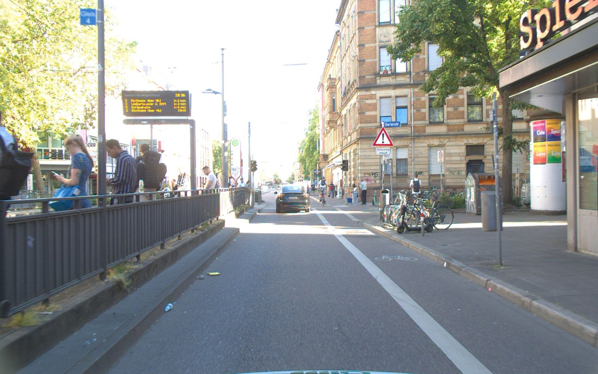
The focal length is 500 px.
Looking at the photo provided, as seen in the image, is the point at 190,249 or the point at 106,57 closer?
the point at 106,57

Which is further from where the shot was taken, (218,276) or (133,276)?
(218,276)

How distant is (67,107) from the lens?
3567cm

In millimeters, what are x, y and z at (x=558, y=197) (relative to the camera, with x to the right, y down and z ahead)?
(12689, 623, 25081)

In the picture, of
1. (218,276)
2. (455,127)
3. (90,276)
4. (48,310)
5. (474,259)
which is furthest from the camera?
(455,127)

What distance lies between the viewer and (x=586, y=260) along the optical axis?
8677 millimetres

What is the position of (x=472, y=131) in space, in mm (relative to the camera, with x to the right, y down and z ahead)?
(12384, -3703, 36845)

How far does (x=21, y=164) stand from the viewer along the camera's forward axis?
4.62m

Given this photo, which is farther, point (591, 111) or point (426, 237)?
point (426, 237)

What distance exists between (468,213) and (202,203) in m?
14.3

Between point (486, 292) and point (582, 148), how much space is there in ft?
13.9

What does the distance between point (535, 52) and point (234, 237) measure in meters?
8.92

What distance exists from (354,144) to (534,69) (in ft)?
107

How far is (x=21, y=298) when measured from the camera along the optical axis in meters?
4.01

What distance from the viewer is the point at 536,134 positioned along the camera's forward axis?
21.2 m

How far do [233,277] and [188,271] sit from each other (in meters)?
0.78

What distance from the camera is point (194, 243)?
10755mm

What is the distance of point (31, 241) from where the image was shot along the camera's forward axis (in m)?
4.22

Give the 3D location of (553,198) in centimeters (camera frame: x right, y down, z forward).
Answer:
(1276, 73, 2568)

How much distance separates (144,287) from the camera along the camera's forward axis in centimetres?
692

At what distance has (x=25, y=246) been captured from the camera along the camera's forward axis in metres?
4.12

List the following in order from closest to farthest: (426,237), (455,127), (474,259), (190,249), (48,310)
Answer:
(48,310)
(474,259)
(190,249)
(426,237)
(455,127)

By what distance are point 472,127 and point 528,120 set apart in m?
15.6
